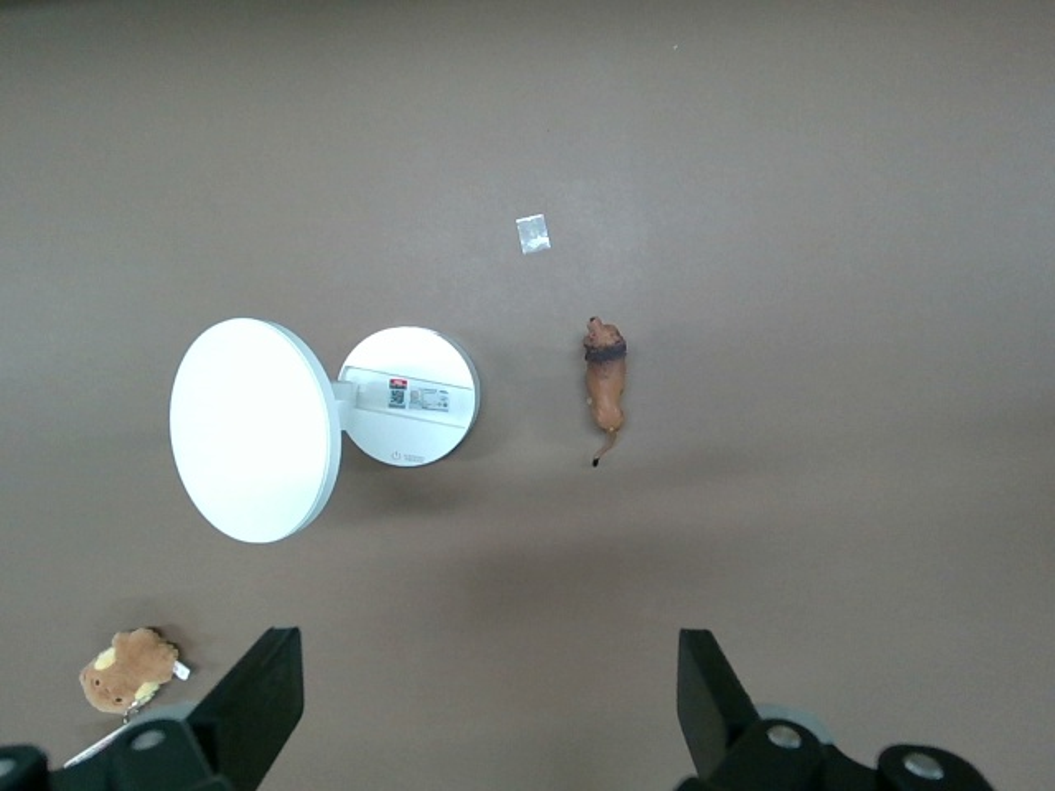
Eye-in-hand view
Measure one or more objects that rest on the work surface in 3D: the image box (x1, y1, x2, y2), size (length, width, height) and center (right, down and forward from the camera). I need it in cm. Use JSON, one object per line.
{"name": "white round lamp", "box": [170, 318, 480, 544], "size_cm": [14.1, 11.7, 25.7], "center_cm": [-12.2, 1.1, 45.0]}
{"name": "brown animal figurine", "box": [584, 316, 626, 466], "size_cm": [12.1, 3.0, 6.7], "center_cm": [6.5, 0.0, 53.5]}

